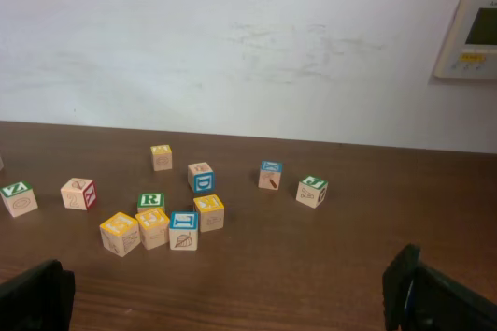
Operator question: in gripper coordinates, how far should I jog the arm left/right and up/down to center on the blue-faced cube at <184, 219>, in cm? Left 3.5 centimeters, down 12.3 centimeters.
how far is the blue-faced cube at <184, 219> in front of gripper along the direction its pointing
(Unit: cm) Roughly 21.4 centimeters.
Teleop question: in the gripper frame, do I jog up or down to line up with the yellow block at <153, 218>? Down.
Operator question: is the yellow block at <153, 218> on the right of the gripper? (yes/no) No.
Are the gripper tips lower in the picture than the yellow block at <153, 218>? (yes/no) Yes.
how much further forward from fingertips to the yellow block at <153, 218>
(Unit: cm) Roughly 21.4 centimeters.
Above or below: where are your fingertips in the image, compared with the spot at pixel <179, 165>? Below.
